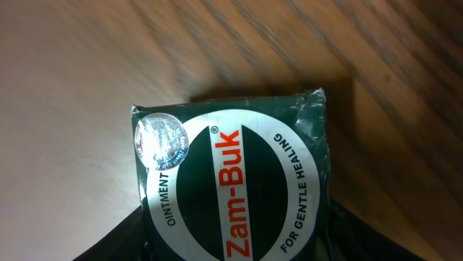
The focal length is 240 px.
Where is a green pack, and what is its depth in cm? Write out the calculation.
Position in the image: (232, 156)
Endpoints: (139, 190), (328, 173)
Apparent span = sqrt((328 - 139)^2 + (190 - 173)^2) = 190 px
Actual span: about 6.0 cm
Distance = focal length * actual span / apparent span = 240 * 6.0 / 190 = 7.6 cm
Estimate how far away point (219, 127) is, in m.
0.072
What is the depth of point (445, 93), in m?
0.087
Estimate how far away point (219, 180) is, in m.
0.073
